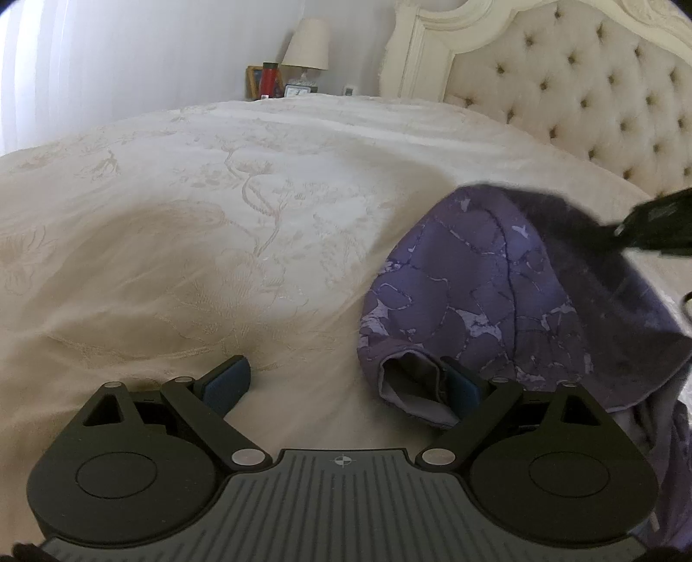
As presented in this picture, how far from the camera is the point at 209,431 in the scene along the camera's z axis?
7.2cm

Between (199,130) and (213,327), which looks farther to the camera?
(199,130)

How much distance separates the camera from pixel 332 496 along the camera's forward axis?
0.055m

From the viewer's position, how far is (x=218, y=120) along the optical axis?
40.0cm

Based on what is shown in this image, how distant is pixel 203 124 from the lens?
1.214 ft

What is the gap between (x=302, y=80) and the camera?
116.7 cm

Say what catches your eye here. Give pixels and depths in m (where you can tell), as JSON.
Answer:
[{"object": "red bottle", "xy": [269, 80], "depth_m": 1.018}, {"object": "purple garment", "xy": [489, 298]}, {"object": "bedspread", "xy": [182, 242], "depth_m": 0.163}]

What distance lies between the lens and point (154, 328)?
12.1 cm

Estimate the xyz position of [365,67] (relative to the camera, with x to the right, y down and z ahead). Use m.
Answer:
(0.091, -0.947, 1.139)

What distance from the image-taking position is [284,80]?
1.158 m

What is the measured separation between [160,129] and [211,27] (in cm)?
100.1

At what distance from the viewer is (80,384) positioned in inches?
3.46

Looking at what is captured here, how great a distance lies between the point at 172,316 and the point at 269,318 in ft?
0.145

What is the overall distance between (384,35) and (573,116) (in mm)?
808

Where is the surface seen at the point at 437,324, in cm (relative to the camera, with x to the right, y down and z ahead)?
(4.5, 1.7, 14.9)

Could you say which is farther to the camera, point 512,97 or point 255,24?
point 255,24

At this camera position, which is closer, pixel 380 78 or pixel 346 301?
pixel 346 301

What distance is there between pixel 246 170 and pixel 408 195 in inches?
5.79
